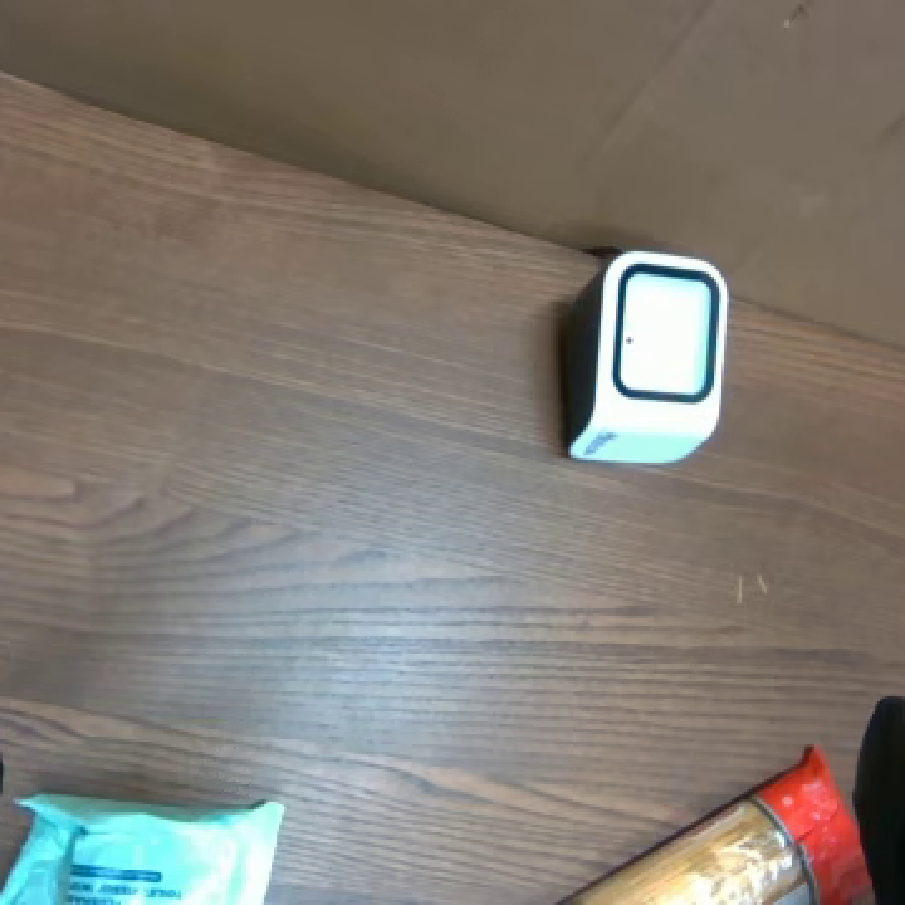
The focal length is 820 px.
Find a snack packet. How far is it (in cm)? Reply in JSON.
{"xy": [114, 853], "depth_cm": 40.5}
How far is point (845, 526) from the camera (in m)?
0.607
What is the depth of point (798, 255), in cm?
58.2
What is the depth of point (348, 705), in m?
0.479
